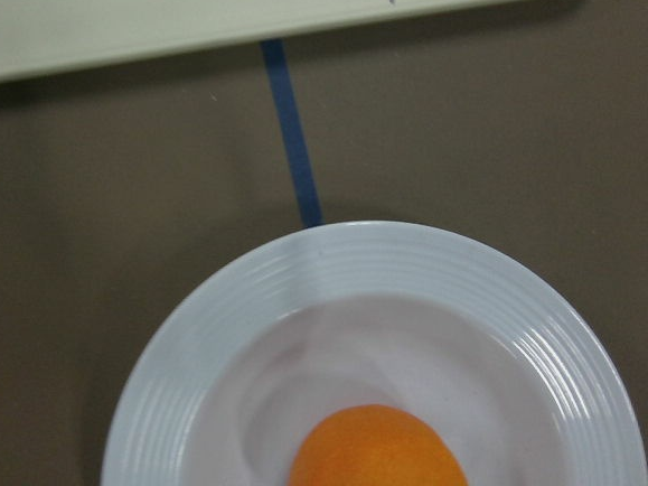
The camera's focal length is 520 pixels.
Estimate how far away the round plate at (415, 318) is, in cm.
20.7
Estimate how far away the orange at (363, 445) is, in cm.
21.1
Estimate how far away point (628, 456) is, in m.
0.209
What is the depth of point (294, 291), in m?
0.210
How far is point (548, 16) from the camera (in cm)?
25.4
